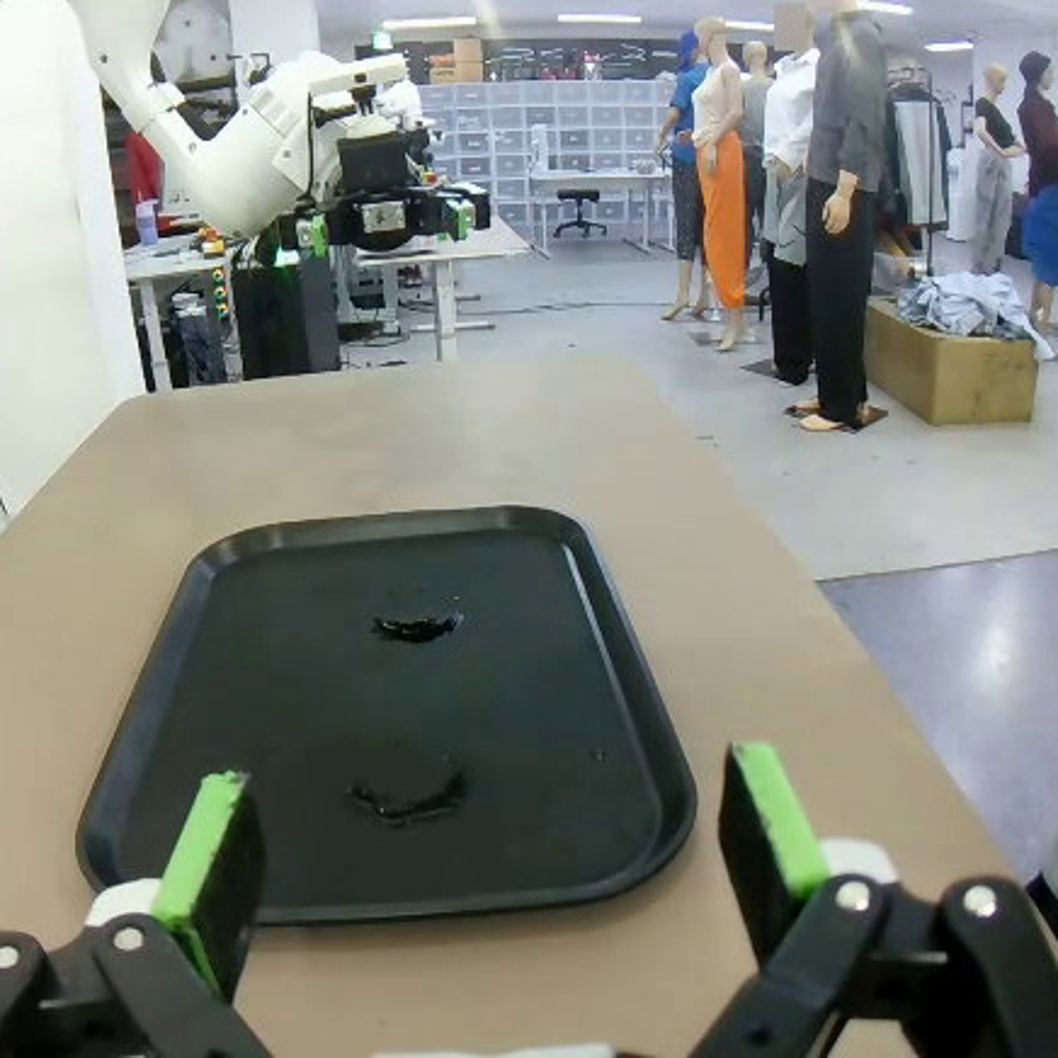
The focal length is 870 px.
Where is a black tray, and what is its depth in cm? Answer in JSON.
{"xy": [272, 680], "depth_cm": 45.7}
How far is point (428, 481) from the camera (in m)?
0.686
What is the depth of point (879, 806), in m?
0.328
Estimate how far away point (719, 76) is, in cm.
366.2
